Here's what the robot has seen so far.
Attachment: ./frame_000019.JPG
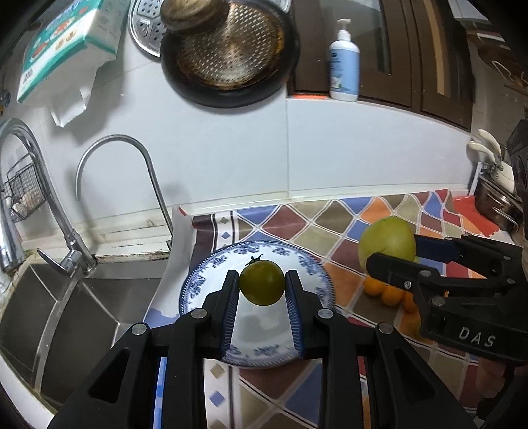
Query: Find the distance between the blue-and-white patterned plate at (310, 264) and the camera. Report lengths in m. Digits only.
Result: 0.308
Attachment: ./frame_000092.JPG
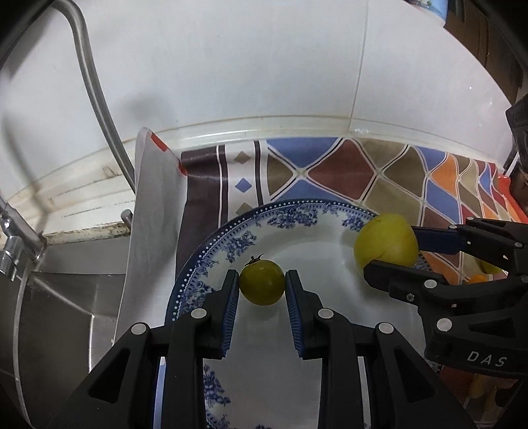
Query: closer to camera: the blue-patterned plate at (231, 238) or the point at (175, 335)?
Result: point at (175, 335)
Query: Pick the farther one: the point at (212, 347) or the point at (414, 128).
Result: point at (414, 128)
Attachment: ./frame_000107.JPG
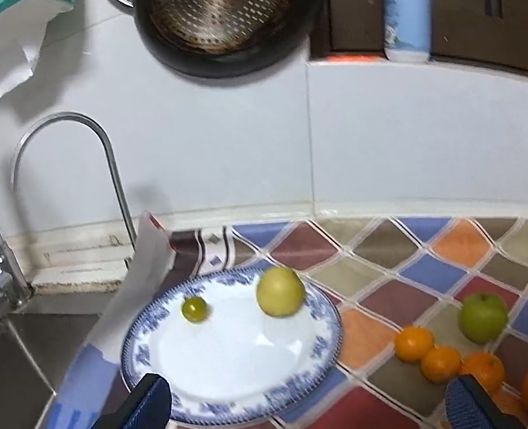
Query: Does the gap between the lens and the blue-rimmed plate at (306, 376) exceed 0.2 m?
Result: yes
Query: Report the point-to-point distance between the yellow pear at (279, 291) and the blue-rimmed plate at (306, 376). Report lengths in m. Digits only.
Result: 0.094
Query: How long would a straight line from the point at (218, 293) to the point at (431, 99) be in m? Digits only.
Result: 0.355
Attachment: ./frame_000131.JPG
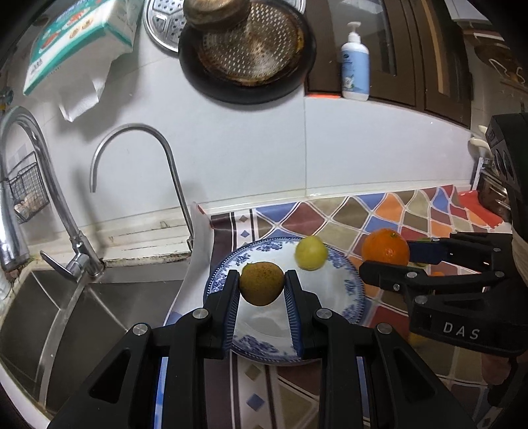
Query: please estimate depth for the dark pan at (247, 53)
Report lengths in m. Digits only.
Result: 0.221
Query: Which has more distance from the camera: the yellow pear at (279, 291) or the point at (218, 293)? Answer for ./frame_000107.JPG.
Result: point at (218, 293)
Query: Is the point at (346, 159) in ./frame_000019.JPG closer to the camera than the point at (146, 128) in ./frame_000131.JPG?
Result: no
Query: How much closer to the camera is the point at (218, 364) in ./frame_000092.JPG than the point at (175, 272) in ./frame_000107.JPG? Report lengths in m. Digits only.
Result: 0.352
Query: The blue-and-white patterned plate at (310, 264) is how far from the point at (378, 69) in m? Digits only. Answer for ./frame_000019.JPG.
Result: 0.481
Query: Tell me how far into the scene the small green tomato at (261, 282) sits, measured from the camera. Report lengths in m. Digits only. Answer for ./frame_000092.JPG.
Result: 0.112
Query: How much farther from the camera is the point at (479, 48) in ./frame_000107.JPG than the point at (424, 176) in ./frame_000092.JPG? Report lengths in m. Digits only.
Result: 0.182
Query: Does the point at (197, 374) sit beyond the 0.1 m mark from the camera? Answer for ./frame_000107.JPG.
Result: yes
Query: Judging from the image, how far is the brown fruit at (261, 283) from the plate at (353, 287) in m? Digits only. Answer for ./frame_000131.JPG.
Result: 0.200
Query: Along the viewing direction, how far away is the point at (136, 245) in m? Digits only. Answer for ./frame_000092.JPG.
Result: 0.113
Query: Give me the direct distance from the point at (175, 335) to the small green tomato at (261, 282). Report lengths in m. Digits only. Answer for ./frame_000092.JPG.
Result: 0.060
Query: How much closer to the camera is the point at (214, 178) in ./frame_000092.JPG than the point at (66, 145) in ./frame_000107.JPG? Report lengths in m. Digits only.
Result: 0.266
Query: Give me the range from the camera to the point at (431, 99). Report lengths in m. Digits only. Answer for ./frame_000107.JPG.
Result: 0.397
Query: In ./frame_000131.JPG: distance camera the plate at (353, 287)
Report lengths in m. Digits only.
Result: 0.250
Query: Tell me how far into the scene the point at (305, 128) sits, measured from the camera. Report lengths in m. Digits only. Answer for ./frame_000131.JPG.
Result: 0.340
